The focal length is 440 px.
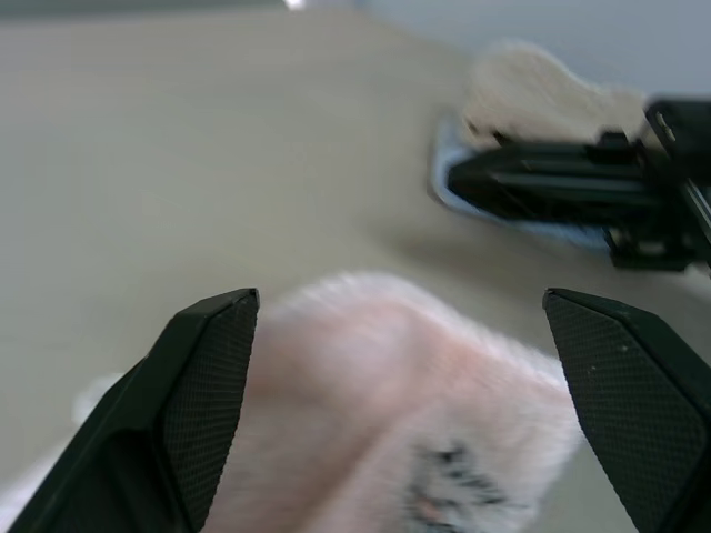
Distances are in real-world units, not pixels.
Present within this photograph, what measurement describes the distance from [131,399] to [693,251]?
0.657ft

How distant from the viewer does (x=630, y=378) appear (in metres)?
0.07

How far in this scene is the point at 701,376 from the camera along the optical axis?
0.06 meters

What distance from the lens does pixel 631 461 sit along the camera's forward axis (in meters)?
0.07

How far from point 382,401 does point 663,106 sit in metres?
0.16

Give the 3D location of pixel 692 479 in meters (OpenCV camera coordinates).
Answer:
(0.047, 0.030, 0.061)

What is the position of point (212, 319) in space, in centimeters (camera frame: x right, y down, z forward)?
(-2.6, 0.9, 7.8)

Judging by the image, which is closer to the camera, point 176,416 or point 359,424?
point 176,416

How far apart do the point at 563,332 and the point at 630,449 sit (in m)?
0.03

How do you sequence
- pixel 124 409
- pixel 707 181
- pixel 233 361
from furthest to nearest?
pixel 707 181 > pixel 233 361 > pixel 124 409

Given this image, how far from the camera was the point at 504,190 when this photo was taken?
0.583 feet

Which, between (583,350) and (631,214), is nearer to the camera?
(583,350)

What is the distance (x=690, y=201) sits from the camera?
0.15 metres

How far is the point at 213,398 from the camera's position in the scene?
7.6 cm

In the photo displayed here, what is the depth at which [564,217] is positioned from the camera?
179 mm

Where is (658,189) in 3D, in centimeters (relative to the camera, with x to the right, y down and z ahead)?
(11.2, -2.9, 16.0)

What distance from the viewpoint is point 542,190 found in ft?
0.56

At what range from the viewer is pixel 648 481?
6.9 centimetres

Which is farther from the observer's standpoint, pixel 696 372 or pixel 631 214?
pixel 631 214

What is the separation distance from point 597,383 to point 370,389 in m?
0.12

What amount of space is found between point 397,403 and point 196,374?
129 mm

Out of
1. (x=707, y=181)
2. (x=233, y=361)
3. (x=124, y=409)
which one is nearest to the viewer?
(x=124, y=409)
